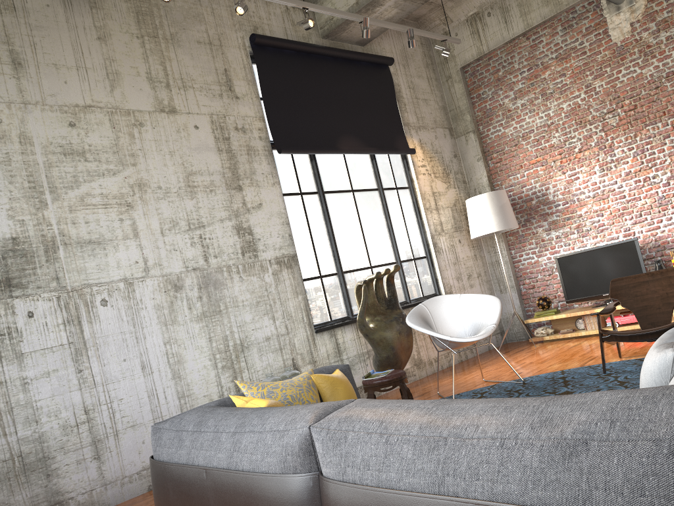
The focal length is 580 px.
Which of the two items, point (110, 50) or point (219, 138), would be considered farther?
point (219, 138)

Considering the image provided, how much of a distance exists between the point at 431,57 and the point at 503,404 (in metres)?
8.74

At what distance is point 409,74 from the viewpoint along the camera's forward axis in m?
8.86

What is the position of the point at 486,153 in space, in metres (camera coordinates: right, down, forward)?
(2.33, -1.85, 9.11)

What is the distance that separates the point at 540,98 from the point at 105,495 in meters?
7.40

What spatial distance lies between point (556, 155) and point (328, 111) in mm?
3355

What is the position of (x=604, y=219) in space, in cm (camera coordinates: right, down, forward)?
(364, -71, 794)

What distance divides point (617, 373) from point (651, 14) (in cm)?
471

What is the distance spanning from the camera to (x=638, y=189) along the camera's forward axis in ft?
24.9

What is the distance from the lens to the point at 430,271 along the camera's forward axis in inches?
331

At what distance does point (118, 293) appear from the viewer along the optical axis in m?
5.25

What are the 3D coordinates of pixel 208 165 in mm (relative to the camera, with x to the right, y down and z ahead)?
(-1352, -1120, 6161)

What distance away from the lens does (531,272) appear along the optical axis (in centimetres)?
880

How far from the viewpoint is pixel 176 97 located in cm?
607

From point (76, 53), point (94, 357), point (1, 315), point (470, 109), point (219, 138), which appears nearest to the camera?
point (1, 315)

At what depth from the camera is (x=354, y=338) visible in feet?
23.1

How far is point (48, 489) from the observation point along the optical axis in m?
4.58

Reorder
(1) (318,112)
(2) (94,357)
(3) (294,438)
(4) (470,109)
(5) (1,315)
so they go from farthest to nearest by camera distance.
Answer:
(4) (470,109) → (1) (318,112) → (2) (94,357) → (5) (1,315) → (3) (294,438)

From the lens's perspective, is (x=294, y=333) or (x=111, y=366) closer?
(x=111, y=366)

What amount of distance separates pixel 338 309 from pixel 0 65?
422cm

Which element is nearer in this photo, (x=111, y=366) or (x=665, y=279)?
(x=111, y=366)

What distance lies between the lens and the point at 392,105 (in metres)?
8.40

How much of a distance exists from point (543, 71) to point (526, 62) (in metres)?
0.31
